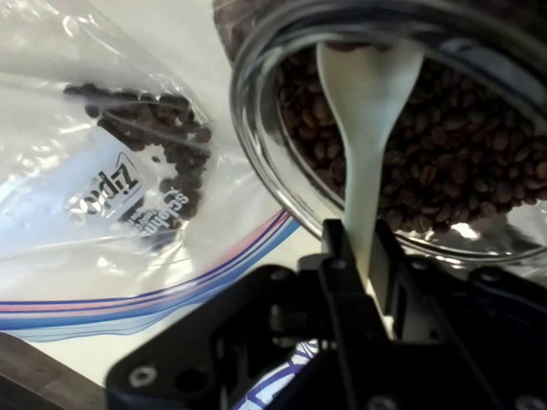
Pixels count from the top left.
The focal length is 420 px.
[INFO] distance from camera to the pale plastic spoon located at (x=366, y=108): 14.4cm
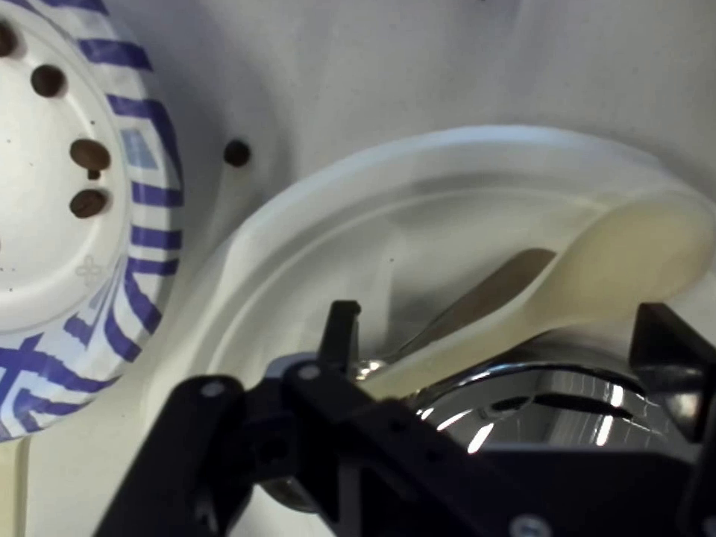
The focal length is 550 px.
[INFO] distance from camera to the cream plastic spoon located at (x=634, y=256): 15.4cm
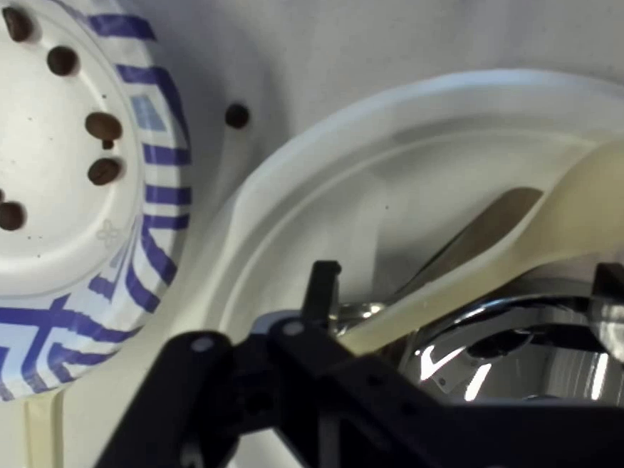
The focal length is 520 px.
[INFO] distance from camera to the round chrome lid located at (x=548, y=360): 17.2cm
